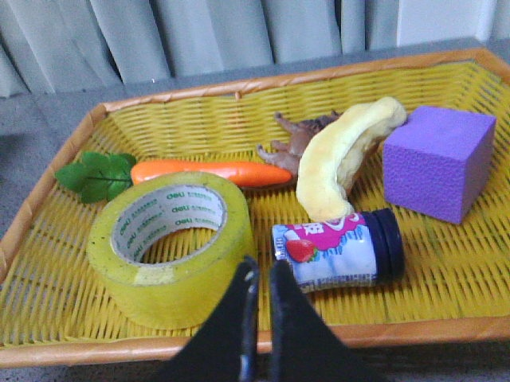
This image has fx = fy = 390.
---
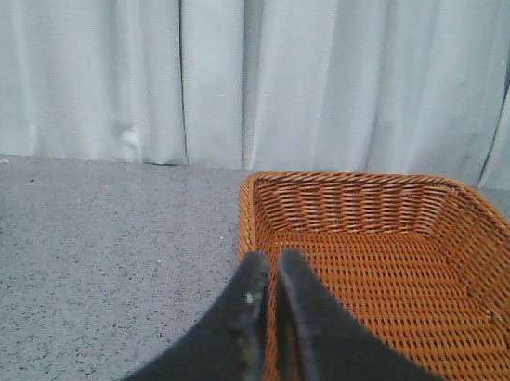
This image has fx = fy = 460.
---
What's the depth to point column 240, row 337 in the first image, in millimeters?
Approx. 75 millimetres

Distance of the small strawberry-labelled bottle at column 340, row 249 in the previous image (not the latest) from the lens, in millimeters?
Approx. 240 millimetres

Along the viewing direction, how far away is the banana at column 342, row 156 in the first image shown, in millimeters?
Approx. 310 millimetres

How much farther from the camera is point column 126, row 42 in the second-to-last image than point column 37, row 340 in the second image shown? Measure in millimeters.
236 millimetres

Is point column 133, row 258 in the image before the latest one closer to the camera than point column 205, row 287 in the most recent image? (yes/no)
Yes

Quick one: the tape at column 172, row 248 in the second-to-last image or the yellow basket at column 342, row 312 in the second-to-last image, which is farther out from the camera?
The tape

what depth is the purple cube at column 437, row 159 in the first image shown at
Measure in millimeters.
Approx. 267 millimetres

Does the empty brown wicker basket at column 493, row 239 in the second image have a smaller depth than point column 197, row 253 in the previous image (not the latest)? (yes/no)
No

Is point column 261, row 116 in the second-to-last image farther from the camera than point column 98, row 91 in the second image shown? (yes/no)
No

